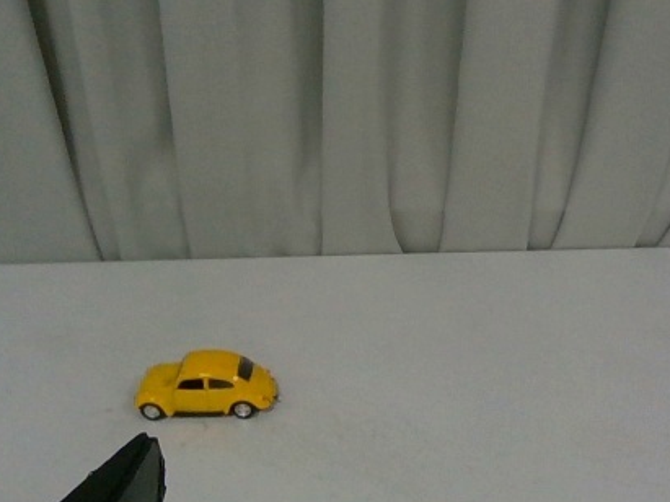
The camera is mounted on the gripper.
From where this photo was taken, how far away is the yellow beetle toy near [206, 388]? Measure in inches. Answer: 18.2
Check whether the width of the yellow beetle toy near [206, 388] is under 4.4in. Answer: Yes.
Determine the length of the yellow beetle toy near [206, 388]. Measure in inches. Answer: 4.0
